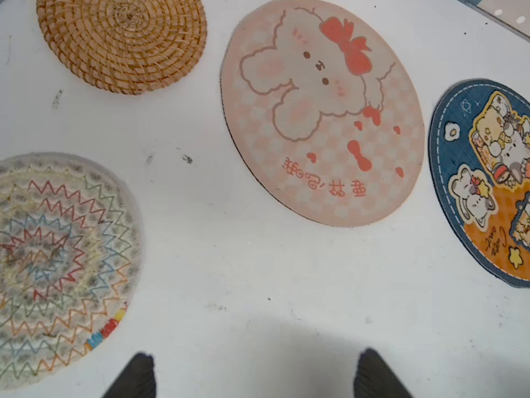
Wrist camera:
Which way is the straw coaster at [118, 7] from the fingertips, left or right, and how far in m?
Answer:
Left by 0.090 meters
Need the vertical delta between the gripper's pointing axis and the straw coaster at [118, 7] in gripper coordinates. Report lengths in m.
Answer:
Up by 0.058 meters
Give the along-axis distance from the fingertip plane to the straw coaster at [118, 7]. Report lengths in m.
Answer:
0.201 meters
